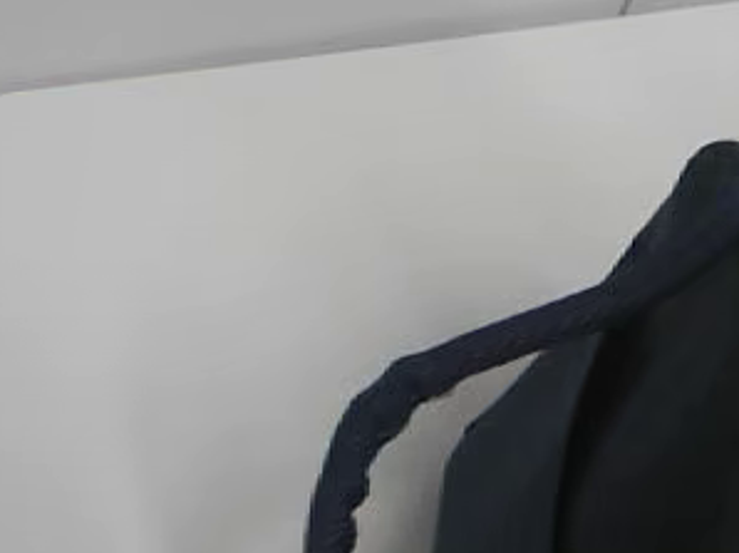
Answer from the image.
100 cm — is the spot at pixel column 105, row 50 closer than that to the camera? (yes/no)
Yes.
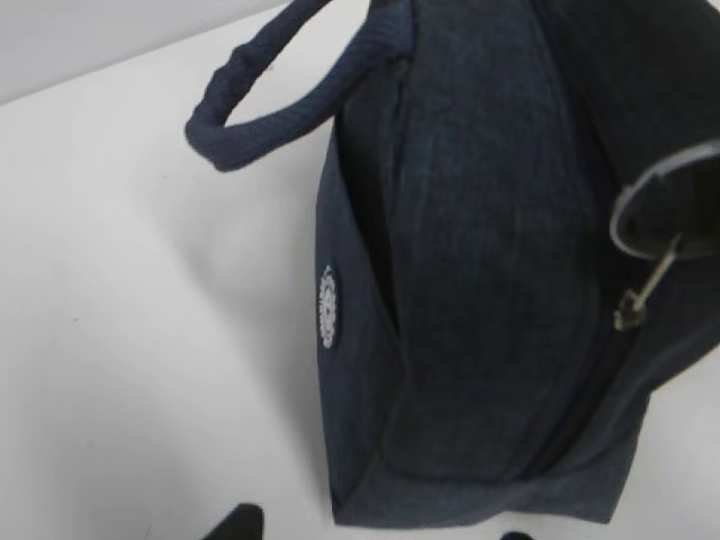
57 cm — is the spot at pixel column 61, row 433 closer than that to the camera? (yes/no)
Yes.
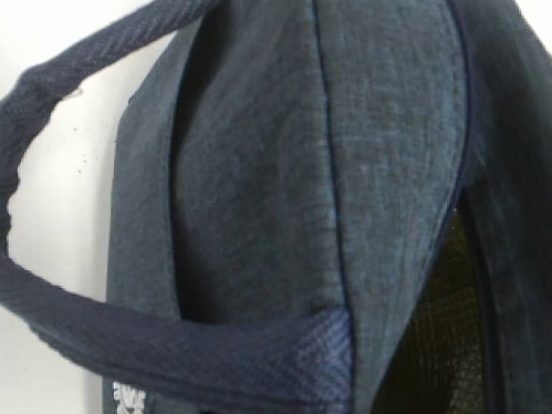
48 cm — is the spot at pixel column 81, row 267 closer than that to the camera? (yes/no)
Yes.
